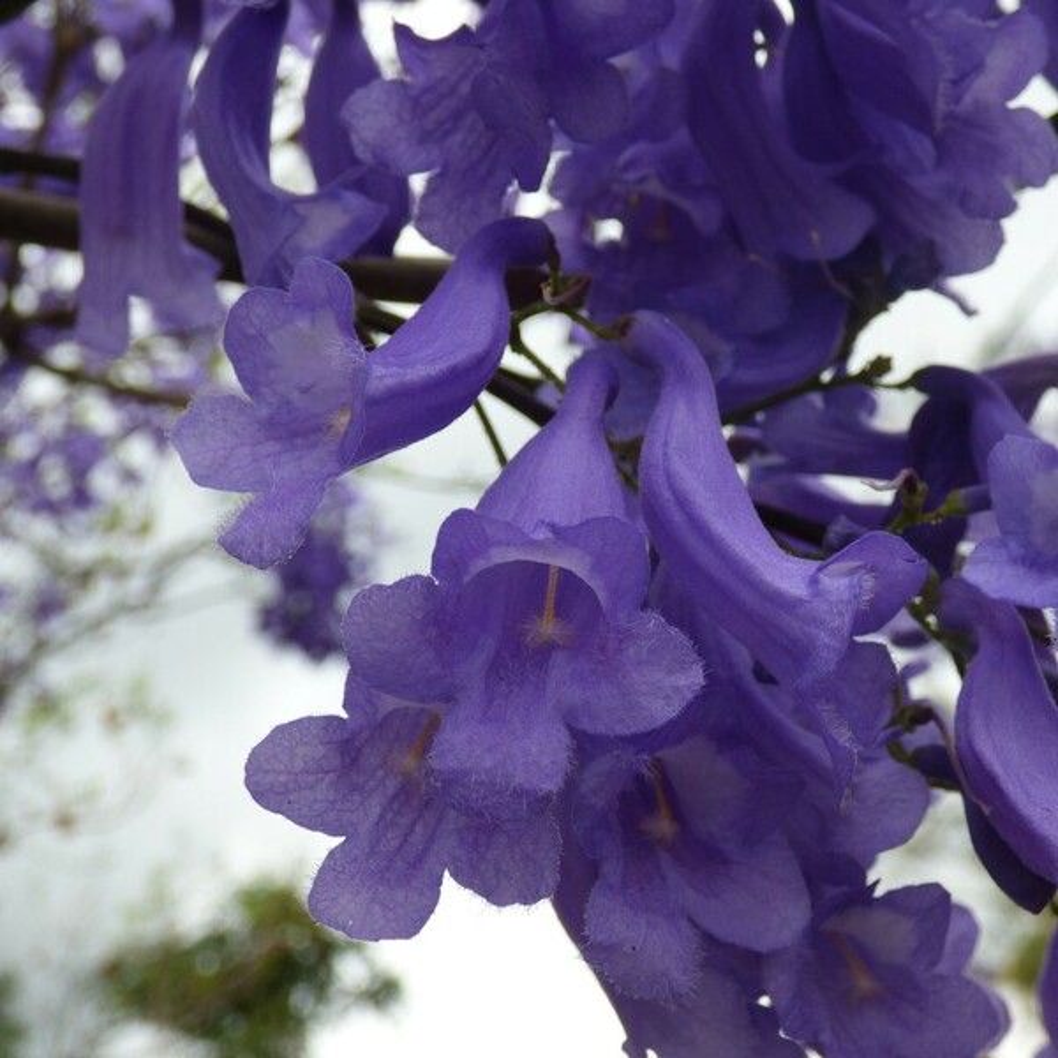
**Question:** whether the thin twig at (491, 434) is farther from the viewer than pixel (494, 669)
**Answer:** Yes.

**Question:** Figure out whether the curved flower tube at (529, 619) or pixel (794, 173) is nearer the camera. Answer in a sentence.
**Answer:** It looks like the curved flower tube at (529, 619) is nearer.

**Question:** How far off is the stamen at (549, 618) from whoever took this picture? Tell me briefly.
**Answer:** 7.6 inches from the camera.

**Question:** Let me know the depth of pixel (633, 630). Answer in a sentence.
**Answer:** It's about 7.2 inches away.

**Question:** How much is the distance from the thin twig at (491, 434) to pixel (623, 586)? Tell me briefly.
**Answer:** 2.1 inches or so.

